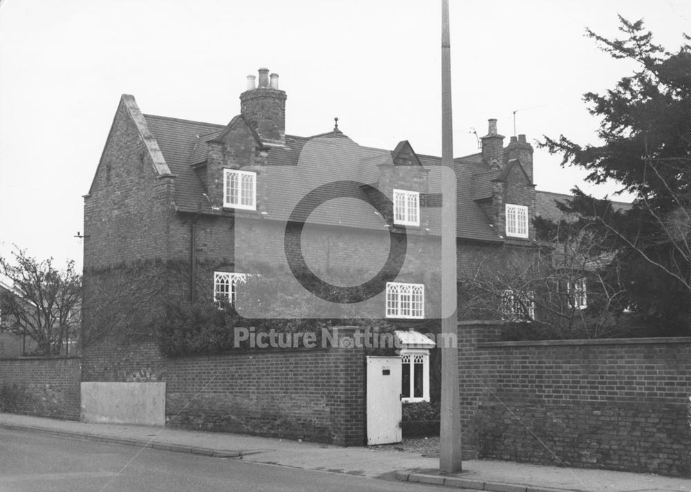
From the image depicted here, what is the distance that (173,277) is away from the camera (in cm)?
2778

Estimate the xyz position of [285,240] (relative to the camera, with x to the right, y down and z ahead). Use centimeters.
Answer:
(-198, -17, 2980)

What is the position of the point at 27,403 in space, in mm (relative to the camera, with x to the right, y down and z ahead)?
(-11618, 5740, 32875)

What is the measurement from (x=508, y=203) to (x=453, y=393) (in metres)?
23.5

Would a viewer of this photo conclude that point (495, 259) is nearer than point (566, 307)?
No

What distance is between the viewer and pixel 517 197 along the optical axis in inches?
1462

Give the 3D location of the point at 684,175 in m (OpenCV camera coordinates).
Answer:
(7.01, -1.47, 18.62)

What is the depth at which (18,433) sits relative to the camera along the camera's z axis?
80.9ft

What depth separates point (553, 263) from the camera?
22.5 meters

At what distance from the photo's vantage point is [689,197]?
18125 millimetres

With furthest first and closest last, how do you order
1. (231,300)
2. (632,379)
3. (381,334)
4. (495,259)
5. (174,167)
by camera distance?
(495,259), (174,167), (231,300), (381,334), (632,379)

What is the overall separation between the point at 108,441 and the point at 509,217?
20.1 m

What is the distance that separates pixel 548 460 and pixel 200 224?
16.3 meters

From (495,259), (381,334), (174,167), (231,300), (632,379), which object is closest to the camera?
(632,379)

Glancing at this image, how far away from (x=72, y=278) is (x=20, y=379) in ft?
16.1

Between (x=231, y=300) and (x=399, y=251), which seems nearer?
(x=231, y=300)

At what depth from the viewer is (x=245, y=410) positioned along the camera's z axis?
73.0 ft

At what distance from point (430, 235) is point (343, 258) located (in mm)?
4014

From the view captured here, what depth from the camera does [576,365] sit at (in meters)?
14.8

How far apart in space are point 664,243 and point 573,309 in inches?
99.1

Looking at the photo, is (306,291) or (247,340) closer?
(247,340)

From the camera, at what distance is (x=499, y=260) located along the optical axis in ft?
117

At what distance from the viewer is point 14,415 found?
32.5m
